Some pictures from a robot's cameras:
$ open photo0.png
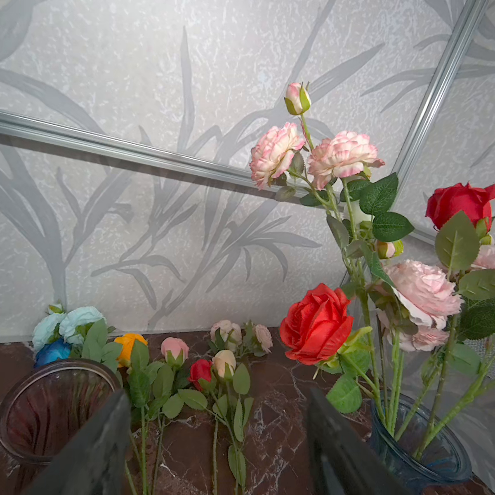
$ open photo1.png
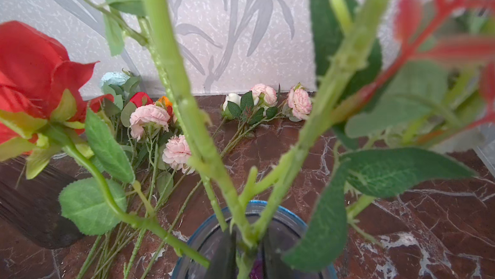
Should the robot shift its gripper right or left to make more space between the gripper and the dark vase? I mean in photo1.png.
right
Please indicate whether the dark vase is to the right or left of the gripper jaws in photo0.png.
left
